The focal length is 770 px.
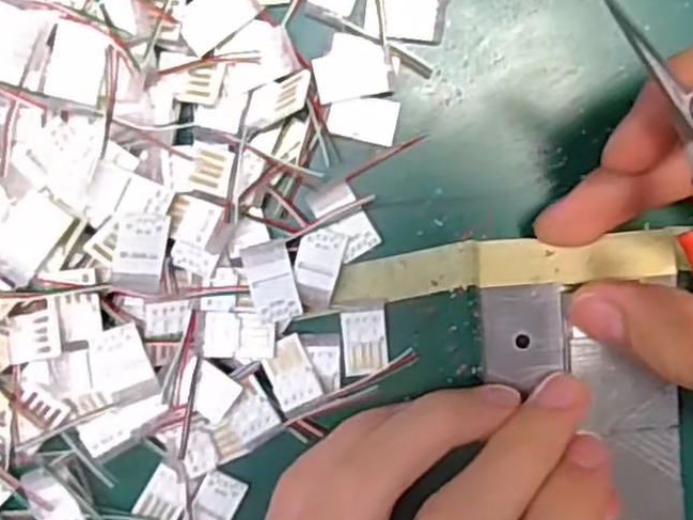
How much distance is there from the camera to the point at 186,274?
19.2cm

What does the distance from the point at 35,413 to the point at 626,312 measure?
144mm

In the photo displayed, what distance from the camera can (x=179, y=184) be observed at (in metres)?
0.188

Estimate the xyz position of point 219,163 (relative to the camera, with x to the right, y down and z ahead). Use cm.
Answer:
(-3.0, -2.4, 18.8)

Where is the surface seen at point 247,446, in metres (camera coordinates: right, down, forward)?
(-0.025, 0.048, 0.201)

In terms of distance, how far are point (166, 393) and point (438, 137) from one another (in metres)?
0.094

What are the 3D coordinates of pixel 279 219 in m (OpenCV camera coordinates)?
(-0.017, -0.011, 0.201)

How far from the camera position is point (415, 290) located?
20.1 centimetres

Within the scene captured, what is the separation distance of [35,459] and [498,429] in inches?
4.56

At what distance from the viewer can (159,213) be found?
0.606ft

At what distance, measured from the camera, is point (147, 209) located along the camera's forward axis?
0.184 meters

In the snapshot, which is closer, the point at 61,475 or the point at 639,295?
the point at 639,295

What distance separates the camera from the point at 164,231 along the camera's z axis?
0.186 metres

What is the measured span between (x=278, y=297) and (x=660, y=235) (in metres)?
0.097

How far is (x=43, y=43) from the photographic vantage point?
0.175 meters

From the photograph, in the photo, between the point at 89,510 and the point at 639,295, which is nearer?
the point at 639,295

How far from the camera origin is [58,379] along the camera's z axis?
0.627ft

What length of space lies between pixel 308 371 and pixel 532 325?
58 mm

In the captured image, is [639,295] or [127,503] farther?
[127,503]

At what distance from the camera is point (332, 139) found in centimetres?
19.5

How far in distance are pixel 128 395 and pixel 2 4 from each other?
0.095 meters
